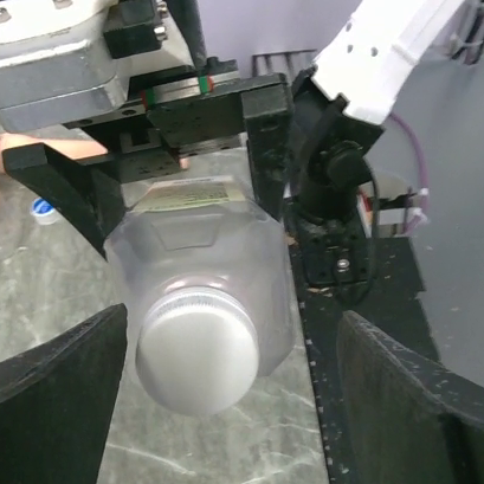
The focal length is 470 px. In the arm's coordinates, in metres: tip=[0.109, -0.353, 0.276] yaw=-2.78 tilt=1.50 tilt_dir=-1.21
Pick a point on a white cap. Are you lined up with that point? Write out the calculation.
White cap: at (198, 354)
Spot straight below the gripper: (232, 320)
Error right in the image ≈ -0.010 m
Error up in the image ≈ -0.012 m
Image right, in the arm's axes = (cos(yaw), sin(yaw)) = (cos(-2.78), sin(-2.78)) = (-0.935, -0.354)
Image up, in the arm's axes = (-sin(yaw), cos(yaw)) = (0.354, -0.935)
Move = error right × image right + error up × image up = -0.010 × (-0.935, -0.354) + (-0.012) × (0.354, -0.935) = (0.005, 0.015) m
Target = tip + move = (0.109, -0.353) + (0.005, 0.015) = (0.114, -0.338) m
Length of the move = √(0.005² + 0.015²) = 0.016 m
Lined up (within 0.02 m)? 0.016 < 0.02, so yes
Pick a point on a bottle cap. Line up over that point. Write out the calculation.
Bottle cap: at (47, 218)
Spot straight below the gripper: (232, 320)
Error right in the image ≈ -0.227 m
Error up in the image ≈ 0.259 m
Image right, in the arm's axes = (cos(yaw), sin(yaw)) = (cos(-2.78), sin(-2.78)) = (-0.935, -0.354)
Image up, in the arm's axes = (-sin(yaw), cos(yaw)) = (0.354, -0.935)
Move = error right × image right + error up × image up = -0.227 × (-0.935, -0.354) + 0.259 × (0.354, -0.935) = (0.304, -0.162) m
Target = tip + move = (0.109, -0.353) + (0.304, -0.162) = (0.413, -0.515) m
Length of the move = √(0.304² + (-0.162)²) = 0.344 m
Lined up to begin with (within 0.02 m)? 0.344 ≥ 0.02, so no
